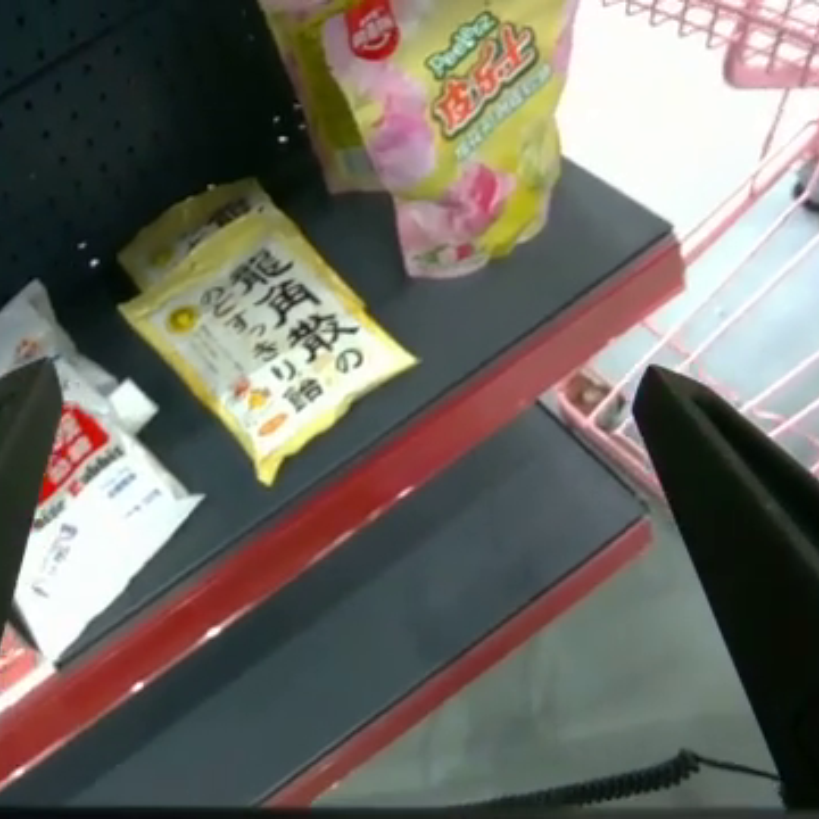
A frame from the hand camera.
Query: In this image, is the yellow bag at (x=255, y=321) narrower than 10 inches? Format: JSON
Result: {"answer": true}
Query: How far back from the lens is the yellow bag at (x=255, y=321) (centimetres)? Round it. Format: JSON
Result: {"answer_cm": 53}
